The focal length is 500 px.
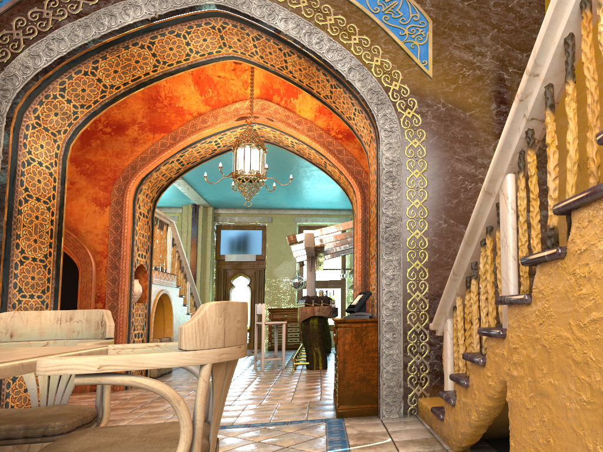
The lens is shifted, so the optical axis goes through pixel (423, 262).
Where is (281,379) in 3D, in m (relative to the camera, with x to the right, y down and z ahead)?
(-2.34, 1.99, 8.46)

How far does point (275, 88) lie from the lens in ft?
27.3

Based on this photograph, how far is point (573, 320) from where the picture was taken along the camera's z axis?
6.86 ft

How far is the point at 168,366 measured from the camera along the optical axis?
1.61 metres

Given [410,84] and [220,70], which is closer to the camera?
[410,84]

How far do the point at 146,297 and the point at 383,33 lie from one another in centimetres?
615

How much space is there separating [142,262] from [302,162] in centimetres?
400

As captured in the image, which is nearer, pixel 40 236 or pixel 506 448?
pixel 506 448

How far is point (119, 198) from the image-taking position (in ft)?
26.0

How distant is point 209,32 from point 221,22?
23 centimetres

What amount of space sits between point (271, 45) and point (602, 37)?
4777 millimetres

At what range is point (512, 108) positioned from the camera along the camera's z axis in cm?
273

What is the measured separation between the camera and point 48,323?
9.14ft

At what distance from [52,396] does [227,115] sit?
6539 millimetres

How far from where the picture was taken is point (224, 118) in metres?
8.30

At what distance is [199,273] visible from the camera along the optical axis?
48.8 feet

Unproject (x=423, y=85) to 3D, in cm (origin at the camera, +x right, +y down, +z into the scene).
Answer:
(-2, -202, 575)

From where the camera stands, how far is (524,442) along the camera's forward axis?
2.57m

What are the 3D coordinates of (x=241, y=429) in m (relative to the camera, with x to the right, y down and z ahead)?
(-1.74, 1.64, 4.90)

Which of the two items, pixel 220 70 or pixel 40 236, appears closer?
pixel 40 236

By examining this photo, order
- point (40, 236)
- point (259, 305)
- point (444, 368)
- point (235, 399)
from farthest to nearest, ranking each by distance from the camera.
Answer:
point (259, 305)
point (235, 399)
point (40, 236)
point (444, 368)

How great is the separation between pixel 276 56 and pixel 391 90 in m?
1.54

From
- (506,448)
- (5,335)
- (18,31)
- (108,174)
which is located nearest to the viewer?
(5,335)
